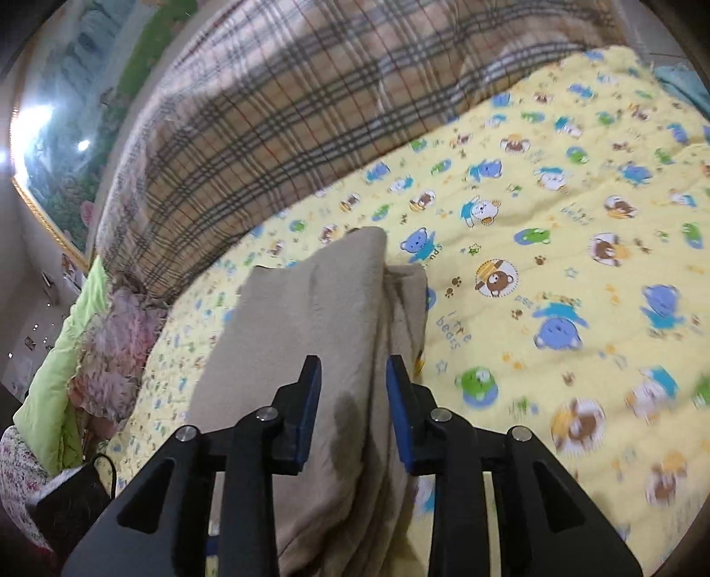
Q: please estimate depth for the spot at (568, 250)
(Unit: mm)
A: about 143 millimeters
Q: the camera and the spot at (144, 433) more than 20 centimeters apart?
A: yes
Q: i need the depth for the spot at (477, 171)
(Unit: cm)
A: about 22.8 centimeters
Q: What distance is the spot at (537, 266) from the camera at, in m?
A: about 0.156 meters
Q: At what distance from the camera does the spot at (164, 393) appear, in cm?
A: about 44.4 centimeters
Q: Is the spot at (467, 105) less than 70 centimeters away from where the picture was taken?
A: yes
